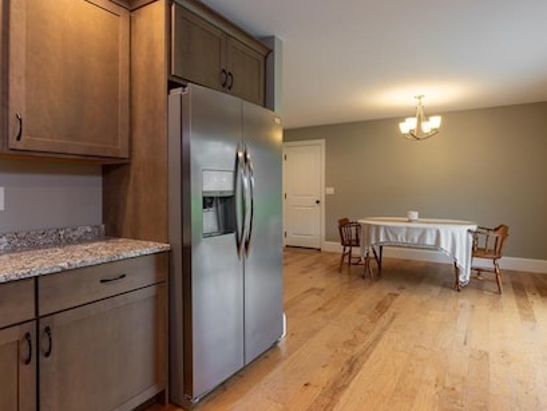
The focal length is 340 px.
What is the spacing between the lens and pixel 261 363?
243 cm

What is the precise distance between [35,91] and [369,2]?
1.95m

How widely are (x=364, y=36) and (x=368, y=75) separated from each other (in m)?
0.97

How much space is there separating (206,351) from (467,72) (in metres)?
3.51

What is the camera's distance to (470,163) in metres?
4.99

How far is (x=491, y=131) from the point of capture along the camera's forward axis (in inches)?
190

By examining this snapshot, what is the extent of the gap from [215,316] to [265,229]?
65 centimetres

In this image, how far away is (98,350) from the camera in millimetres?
1669

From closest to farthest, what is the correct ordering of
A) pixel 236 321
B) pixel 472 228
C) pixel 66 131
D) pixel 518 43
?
pixel 66 131, pixel 236 321, pixel 518 43, pixel 472 228

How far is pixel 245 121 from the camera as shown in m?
2.17

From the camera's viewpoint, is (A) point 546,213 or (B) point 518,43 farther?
(A) point 546,213

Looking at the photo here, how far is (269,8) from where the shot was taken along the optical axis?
2.26 metres

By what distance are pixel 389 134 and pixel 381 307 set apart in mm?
3248

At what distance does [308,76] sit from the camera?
3646 millimetres

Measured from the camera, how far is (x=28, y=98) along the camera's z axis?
5.48 feet

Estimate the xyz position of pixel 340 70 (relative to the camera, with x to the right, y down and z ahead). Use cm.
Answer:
(69, -138, 339)

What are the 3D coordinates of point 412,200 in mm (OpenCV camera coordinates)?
(2299, -98, 5480)

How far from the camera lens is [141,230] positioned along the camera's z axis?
207 cm

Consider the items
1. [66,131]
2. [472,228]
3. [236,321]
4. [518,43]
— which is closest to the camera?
[66,131]

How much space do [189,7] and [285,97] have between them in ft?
8.20

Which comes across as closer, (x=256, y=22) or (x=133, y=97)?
(x=133, y=97)

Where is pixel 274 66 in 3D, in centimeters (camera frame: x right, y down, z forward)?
(2, -112, 270)

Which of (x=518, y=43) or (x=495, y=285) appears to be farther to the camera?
(x=495, y=285)
